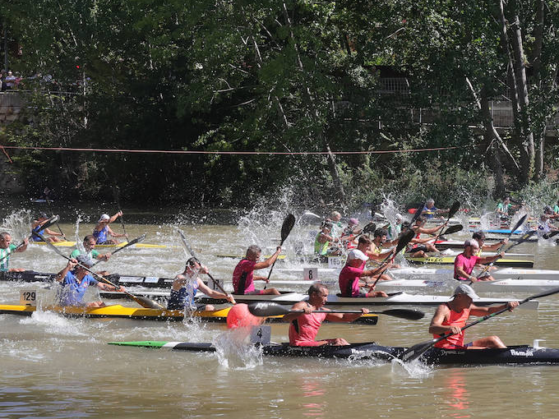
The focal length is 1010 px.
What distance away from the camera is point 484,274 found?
1553cm

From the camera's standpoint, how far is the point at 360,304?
1312cm

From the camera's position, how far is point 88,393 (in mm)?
8965

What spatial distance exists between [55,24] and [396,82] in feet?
39.6

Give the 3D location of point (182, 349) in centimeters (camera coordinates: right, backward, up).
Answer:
(-102, -1068, -149)

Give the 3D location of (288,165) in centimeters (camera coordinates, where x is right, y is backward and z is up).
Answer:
(29, -3094, 135)

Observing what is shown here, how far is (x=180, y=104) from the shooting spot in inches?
1218

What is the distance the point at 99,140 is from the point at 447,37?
12.7m

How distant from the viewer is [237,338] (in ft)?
34.1

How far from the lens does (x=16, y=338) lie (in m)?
11.6

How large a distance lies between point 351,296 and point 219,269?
16.1 feet

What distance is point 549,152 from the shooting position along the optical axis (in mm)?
29933

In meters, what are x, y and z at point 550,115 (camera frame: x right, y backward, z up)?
(7.47, -27.90, 2.60)

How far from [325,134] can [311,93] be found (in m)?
1.37

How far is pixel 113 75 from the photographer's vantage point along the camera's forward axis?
3516 centimetres

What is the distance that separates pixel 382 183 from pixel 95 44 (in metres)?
11.0

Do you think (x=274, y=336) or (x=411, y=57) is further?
(x=411, y=57)

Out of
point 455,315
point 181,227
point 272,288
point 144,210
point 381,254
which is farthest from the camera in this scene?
point 144,210

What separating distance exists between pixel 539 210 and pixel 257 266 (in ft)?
51.1

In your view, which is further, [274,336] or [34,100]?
[34,100]

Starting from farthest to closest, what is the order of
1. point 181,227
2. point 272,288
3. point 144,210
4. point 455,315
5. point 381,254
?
point 144,210
point 181,227
point 381,254
point 272,288
point 455,315

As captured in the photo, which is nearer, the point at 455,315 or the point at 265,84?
the point at 455,315

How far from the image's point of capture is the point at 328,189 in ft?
103
